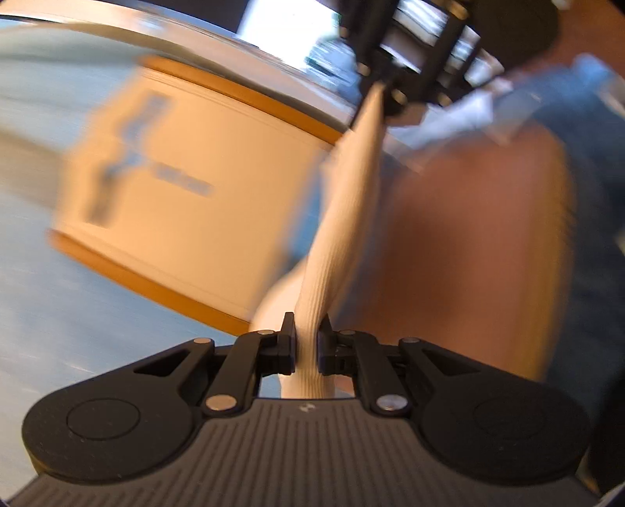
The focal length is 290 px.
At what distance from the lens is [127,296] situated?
0.364 metres

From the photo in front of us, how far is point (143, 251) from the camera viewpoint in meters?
0.356

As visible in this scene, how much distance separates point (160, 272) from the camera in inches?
14.19

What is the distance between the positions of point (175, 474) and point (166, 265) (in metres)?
0.372

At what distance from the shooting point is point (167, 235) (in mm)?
372

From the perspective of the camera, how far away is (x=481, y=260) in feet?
0.570

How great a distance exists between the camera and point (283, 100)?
1.522 feet

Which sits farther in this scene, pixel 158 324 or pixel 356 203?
pixel 158 324

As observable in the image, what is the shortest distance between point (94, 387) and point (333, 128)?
52.7 cm

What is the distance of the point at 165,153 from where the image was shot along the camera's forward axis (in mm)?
387

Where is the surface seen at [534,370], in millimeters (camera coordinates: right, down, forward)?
(146, 78, 131)

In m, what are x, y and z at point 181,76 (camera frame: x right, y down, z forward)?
(-0.216, -0.298, 0.404)

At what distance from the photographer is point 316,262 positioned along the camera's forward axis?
0.398 ft

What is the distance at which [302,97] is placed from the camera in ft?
1.580

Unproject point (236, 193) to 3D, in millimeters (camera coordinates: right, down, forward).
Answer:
(-104, -81, 413)

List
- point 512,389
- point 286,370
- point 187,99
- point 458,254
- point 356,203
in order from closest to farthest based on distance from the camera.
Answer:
1. point 512,389
2. point 286,370
3. point 356,203
4. point 458,254
5. point 187,99

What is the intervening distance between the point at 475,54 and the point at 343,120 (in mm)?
445

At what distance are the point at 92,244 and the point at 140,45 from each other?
0.389m

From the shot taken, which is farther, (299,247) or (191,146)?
(299,247)

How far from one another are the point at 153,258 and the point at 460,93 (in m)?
0.388

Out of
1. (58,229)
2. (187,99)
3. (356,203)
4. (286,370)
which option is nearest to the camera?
(286,370)

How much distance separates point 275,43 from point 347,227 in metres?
1.425

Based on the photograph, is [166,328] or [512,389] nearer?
[512,389]
